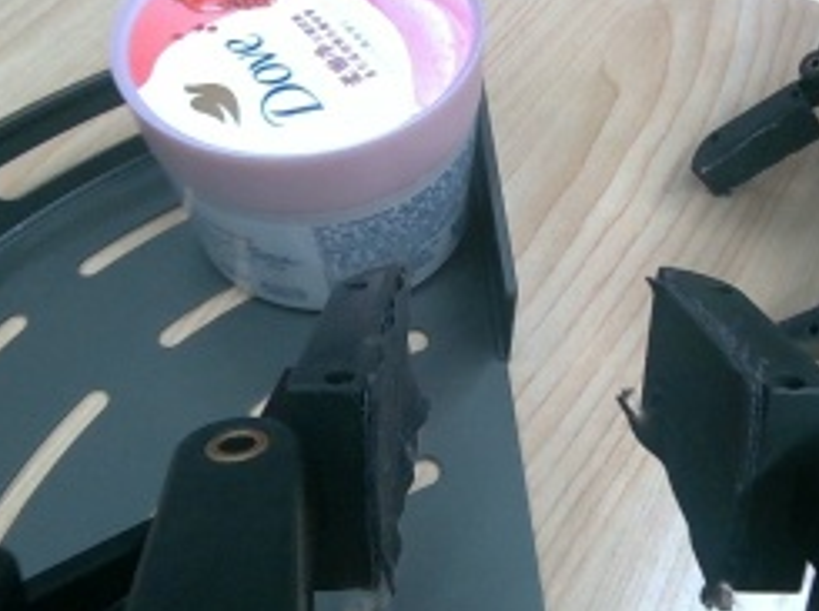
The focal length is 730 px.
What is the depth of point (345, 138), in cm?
16.9
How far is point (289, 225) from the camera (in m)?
0.185
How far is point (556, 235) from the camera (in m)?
0.245
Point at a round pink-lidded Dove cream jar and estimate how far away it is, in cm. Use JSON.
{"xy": [299, 28], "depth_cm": 18.7}
